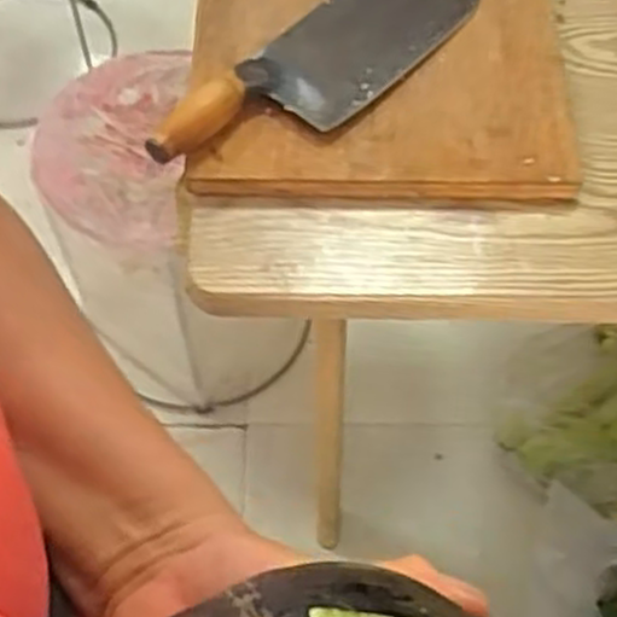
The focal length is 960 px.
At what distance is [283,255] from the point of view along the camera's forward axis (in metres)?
0.752

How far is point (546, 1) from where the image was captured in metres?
0.879

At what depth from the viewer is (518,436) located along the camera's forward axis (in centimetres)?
130.6

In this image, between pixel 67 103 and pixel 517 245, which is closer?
pixel 517 245

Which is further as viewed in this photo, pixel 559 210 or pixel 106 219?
pixel 106 219

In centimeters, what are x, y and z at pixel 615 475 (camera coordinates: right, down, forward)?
(39.6, 21.5, 125.3)

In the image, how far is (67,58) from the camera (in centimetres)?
174.2

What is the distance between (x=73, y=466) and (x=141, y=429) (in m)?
0.027

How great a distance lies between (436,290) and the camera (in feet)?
2.423

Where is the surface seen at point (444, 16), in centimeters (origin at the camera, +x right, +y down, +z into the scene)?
(12.1, -25.9, 84.0)

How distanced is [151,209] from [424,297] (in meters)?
0.474

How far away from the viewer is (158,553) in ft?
1.102

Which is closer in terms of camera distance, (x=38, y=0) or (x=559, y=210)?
(x=559, y=210)

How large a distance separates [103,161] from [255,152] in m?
0.436

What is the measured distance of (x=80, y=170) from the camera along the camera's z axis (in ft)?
3.741

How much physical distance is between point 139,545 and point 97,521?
0.018m

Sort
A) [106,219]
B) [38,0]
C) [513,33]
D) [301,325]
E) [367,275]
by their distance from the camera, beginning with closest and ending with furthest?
[367,275] < [513,33] < [106,219] < [301,325] < [38,0]

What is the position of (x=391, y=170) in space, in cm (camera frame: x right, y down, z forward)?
(6.6, -11.0, 75.9)

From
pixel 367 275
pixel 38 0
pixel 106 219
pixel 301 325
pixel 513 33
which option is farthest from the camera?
pixel 38 0

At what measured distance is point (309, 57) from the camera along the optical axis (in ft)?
2.639

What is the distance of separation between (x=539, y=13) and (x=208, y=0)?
303 mm

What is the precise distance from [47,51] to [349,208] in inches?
45.87

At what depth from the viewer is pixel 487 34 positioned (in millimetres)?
849
